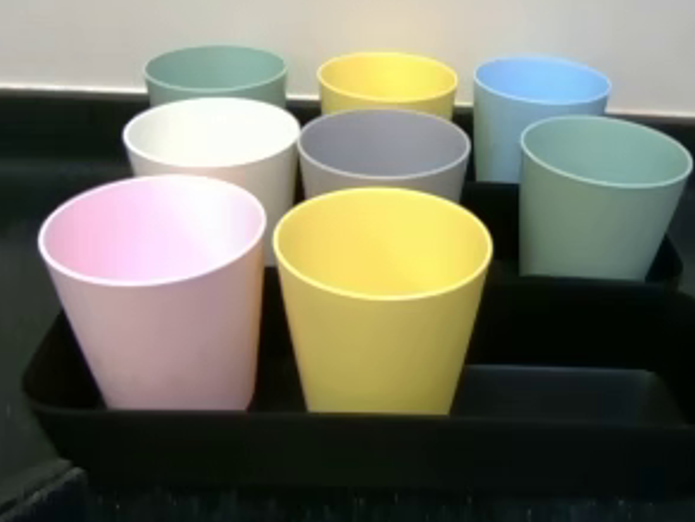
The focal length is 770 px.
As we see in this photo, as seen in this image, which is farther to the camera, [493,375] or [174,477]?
[493,375]

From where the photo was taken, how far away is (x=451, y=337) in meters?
0.252

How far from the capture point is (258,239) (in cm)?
26.8

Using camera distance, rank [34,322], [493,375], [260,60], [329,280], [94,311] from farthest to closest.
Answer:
1. [260,60]
2. [34,322]
3. [493,375]
4. [329,280]
5. [94,311]

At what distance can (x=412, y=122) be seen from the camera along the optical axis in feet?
1.181

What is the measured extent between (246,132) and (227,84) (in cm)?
8.9

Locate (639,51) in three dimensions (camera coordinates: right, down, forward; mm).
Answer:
(175, -125, 451)

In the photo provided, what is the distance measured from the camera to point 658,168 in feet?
1.118

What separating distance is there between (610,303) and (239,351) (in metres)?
0.154

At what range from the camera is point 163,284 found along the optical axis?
9.75 inches

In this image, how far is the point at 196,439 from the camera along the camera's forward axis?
0.873 ft

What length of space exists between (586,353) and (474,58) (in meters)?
0.209

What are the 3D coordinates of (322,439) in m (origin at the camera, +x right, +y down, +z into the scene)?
(-0.008, 0.061, 0.262)

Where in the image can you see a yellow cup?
(384, 299)

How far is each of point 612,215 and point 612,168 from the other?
58 millimetres

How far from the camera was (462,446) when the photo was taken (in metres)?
0.259

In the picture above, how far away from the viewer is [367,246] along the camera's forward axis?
29.2 cm

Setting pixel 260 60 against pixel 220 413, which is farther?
pixel 260 60

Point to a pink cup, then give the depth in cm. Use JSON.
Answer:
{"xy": [158, 296], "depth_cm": 25.0}
